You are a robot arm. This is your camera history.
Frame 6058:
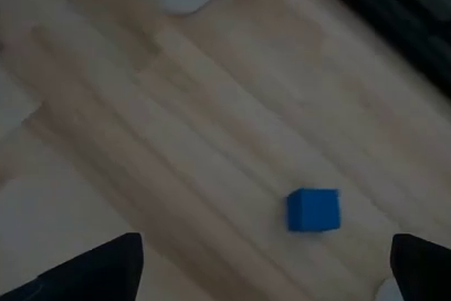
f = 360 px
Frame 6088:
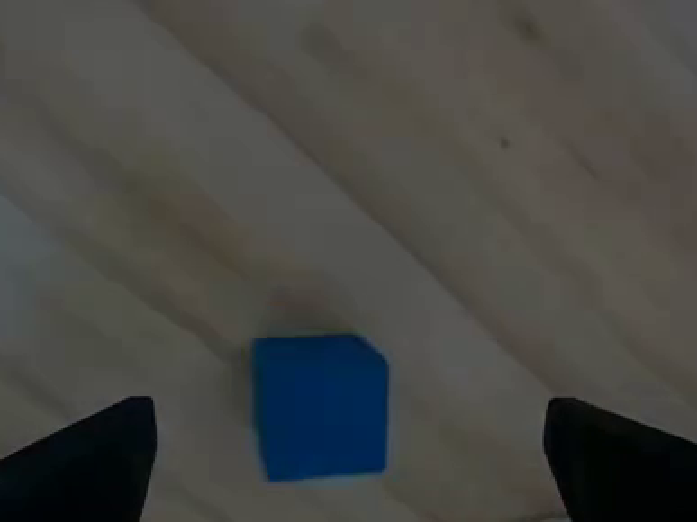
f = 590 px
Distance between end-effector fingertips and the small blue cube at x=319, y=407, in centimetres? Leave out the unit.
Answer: 3.1
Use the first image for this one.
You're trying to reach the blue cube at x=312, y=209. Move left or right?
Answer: right
